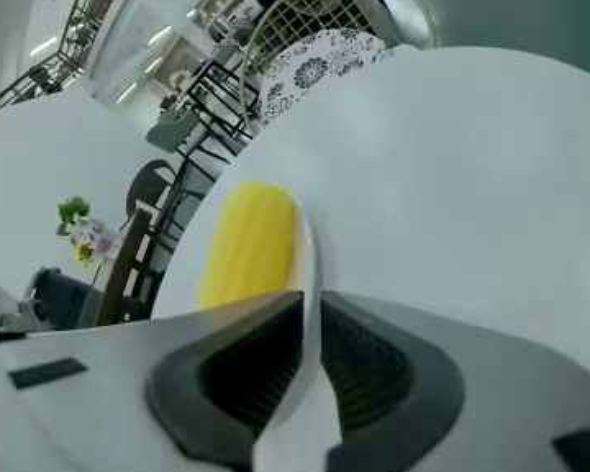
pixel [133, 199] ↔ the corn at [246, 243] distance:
86.4 inches.
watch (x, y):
Not in this picture.
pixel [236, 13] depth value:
117.2 inches.
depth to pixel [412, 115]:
5.8 inches.
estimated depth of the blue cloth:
No blue cloth in this image.
